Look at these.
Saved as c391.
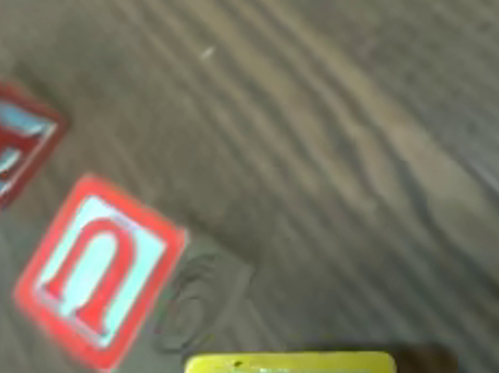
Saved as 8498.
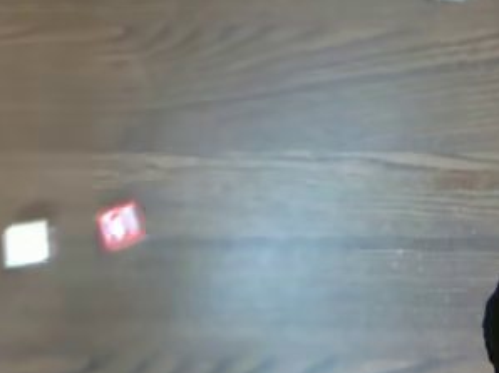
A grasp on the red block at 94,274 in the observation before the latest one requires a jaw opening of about 4 centimeters.
